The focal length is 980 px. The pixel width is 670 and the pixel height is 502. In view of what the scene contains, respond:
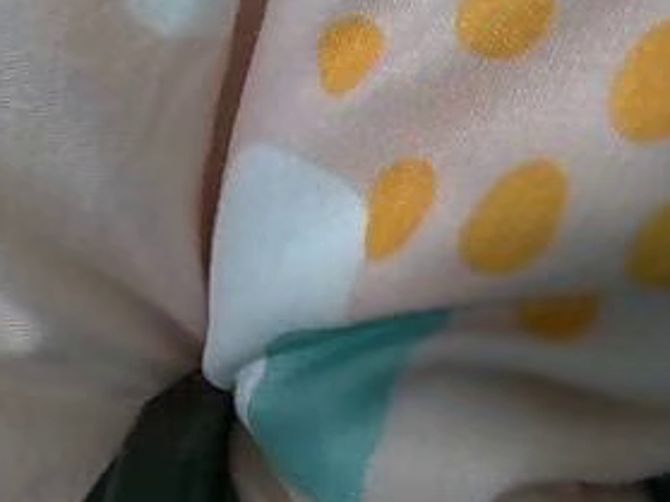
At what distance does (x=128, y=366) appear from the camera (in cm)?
9.6

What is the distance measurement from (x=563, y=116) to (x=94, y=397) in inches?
2.20

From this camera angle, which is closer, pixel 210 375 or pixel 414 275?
pixel 414 275

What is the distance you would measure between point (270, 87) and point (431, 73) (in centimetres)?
1.4

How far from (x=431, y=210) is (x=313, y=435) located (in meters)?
0.021

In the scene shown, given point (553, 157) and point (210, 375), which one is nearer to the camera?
point (553, 157)

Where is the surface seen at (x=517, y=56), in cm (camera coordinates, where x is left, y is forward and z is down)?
(-1.2, 6.4, -1.3)

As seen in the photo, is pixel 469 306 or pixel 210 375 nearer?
pixel 469 306

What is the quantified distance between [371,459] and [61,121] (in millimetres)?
37

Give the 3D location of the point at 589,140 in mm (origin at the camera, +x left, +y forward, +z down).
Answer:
(-16, 62, -7)

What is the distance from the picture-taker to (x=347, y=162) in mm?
71

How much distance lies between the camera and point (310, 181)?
0.073 m

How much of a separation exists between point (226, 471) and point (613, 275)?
0.134 ft

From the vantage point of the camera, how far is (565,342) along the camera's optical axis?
0.223 ft

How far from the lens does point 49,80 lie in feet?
0.256

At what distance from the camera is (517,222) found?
63 mm

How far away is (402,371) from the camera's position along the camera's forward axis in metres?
0.072

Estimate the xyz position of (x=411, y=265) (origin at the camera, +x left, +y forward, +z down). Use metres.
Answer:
(-0.005, 0.067, 0.001)

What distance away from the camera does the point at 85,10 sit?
76 millimetres

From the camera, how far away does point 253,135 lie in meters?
0.077

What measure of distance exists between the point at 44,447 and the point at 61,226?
0.022m
